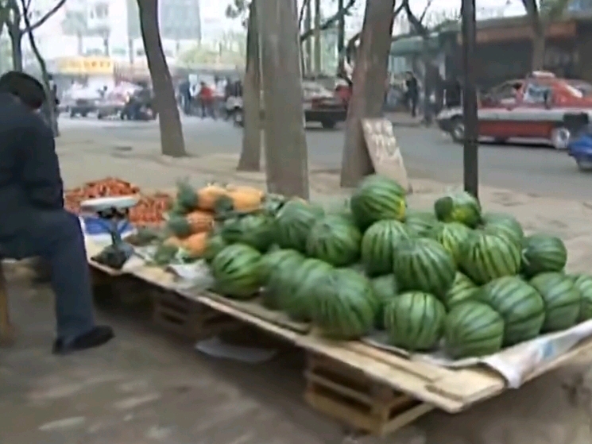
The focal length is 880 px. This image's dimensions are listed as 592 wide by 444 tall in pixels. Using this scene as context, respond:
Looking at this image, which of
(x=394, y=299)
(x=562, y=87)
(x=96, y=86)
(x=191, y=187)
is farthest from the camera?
(x=96, y=86)

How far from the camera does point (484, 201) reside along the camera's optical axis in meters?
9.95

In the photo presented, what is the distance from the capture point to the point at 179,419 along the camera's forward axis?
3749 mm

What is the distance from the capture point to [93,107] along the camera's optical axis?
143 feet

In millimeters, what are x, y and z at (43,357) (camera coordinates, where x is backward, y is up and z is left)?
(-4578, -704, 1317)

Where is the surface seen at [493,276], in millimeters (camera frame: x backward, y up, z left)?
(-3927, -242, -887)

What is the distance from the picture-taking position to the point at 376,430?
3.48m

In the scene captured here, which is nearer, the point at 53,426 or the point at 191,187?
the point at 53,426

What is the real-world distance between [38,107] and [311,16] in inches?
1124

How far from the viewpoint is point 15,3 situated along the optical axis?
24.9 meters

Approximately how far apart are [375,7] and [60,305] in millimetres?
7056

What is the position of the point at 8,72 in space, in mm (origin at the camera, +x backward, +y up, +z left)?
(-4813, 819, 1577)

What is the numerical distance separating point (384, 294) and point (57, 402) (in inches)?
61.1

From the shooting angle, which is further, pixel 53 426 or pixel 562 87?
pixel 562 87

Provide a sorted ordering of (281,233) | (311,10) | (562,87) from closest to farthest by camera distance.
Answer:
(281,233)
(562,87)
(311,10)

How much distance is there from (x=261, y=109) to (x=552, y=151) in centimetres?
713

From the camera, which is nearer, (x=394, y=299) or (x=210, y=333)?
(x=394, y=299)

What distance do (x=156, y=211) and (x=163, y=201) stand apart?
1.07ft

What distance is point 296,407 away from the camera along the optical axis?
3895 mm

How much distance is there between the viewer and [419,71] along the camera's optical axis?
112 ft

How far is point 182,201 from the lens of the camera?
5496mm

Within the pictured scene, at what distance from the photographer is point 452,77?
1155 inches

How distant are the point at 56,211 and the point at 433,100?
2648 cm
